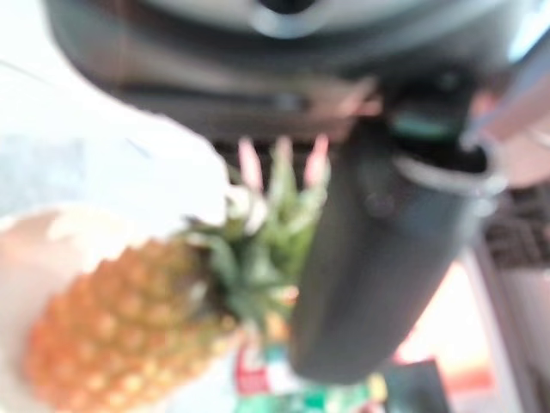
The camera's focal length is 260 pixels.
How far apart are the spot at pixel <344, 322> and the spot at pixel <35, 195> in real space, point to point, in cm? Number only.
24.1
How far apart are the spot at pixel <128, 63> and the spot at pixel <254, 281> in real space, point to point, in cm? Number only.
8.3
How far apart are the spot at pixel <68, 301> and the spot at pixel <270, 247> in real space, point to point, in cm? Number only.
13.5
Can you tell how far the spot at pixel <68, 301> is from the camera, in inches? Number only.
5.8
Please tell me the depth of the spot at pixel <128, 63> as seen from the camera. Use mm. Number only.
42
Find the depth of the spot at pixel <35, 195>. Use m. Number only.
0.192
